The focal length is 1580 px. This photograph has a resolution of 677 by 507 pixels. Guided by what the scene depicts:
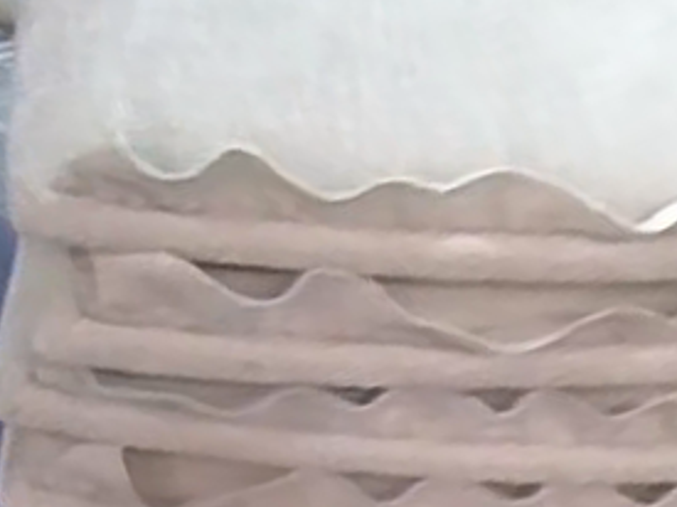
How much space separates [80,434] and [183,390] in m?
0.065

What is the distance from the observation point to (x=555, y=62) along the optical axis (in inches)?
31.65

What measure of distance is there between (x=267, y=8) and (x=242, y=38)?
3.7 centimetres

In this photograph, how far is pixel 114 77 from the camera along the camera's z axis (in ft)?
2.360

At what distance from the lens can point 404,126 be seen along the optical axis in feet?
2.347

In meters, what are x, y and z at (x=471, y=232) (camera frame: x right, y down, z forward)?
(0.059, -0.009, 0.704)

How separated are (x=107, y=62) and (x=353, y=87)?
0.114 meters

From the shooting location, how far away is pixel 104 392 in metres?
0.749

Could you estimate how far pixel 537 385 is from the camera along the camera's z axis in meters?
0.750

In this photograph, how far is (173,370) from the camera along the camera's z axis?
0.728 metres

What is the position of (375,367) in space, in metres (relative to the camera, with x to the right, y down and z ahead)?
(0.017, 0.053, 0.727)

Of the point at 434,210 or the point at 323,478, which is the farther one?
the point at 323,478

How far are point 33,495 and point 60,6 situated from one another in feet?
0.815

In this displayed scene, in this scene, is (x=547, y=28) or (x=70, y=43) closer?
(x=70, y=43)

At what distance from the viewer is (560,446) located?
2.517 feet

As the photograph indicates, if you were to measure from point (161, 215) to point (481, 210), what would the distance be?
141 millimetres

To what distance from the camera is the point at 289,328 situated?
28.03 inches

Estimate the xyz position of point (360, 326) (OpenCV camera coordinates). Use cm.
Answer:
(1.0, 3.3, 71.3)

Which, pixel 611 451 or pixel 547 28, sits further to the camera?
pixel 547 28

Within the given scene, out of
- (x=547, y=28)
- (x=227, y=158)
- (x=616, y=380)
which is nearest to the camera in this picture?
(x=227, y=158)

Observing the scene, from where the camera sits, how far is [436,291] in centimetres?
71.7

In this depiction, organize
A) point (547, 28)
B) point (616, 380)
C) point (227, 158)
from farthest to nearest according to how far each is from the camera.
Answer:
point (547, 28), point (616, 380), point (227, 158)

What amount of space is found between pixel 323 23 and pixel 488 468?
0.773ft
